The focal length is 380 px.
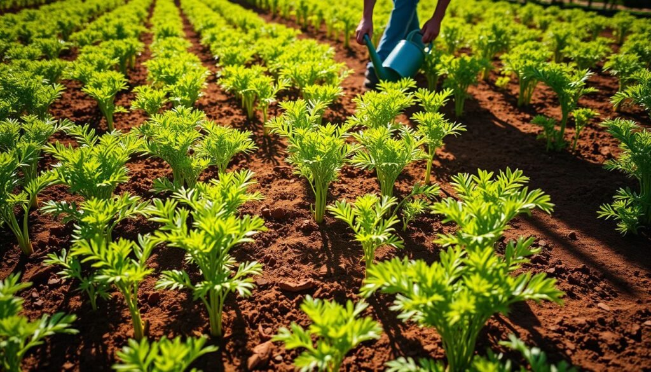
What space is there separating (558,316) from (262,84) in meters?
4.00

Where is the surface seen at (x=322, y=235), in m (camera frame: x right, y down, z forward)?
(-0.03, 0.44, 3.38)

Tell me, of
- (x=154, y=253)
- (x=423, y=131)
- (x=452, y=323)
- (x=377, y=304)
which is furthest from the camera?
(x=423, y=131)

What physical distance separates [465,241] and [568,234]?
68.7 inches

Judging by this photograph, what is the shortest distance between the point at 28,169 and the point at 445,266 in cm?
392

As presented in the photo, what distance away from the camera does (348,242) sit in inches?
130

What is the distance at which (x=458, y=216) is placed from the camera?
227cm

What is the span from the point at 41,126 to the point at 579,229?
16.3ft

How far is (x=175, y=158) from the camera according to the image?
3402mm

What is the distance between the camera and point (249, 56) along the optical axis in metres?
6.49

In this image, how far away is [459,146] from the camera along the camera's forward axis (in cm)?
495

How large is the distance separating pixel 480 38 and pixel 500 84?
1.27 m

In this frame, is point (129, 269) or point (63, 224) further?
point (63, 224)

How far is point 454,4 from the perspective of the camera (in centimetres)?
1288

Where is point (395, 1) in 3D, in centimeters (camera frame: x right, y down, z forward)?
(117, -306, 630)

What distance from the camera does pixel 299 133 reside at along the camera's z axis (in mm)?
3336

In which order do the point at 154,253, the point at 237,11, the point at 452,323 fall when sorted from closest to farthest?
1. the point at 452,323
2. the point at 154,253
3. the point at 237,11

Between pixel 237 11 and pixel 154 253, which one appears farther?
pixel 237 11

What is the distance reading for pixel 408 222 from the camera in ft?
11.4

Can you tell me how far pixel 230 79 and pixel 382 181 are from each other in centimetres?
292

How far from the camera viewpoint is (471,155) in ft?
15.5

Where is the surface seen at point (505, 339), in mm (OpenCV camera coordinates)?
(1147, 975, 2412)

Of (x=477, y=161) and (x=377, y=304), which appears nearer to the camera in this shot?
(x=377, y=304)
